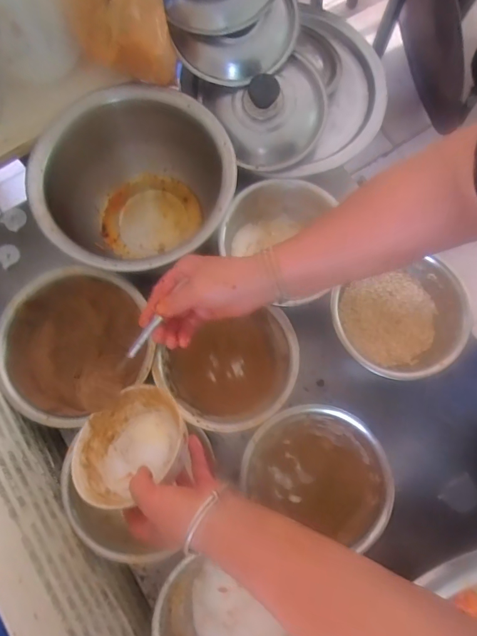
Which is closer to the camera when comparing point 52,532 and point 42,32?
point 52,532

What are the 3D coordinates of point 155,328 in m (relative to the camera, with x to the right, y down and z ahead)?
(-0.089, 0.011, 0.448)

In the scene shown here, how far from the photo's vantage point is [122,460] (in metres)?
0.50

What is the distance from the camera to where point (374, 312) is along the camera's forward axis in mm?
640

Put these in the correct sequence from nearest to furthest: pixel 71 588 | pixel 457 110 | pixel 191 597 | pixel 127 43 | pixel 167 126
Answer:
pixel 71 588
pixel 127 43
pixel 191 597
pixel 167 126
pixel 457 110

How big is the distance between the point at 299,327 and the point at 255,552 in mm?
401

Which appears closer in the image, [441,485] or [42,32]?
[42,32]

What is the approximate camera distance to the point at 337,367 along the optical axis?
64.6 centimetres

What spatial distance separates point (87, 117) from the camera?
1.866ft

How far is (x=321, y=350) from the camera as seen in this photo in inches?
25.84

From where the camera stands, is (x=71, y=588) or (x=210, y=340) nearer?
(x=71, y=588)

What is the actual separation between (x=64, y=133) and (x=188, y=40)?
0.21 metres

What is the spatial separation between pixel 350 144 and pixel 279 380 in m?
0.38

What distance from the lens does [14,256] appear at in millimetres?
674

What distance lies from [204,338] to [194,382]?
0.221 ft

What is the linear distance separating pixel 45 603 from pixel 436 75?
5.081 feet

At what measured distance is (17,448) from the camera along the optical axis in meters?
0.49

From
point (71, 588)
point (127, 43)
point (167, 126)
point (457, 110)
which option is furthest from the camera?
point (457, 110)

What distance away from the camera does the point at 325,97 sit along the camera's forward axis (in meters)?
0.64

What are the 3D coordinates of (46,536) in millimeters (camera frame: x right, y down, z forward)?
(-202, 229, 439)

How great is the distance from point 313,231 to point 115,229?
397 millimetres

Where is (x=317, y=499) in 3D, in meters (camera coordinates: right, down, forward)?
(0.109, 0.249, 0.573)

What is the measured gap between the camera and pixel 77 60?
1.838 ft
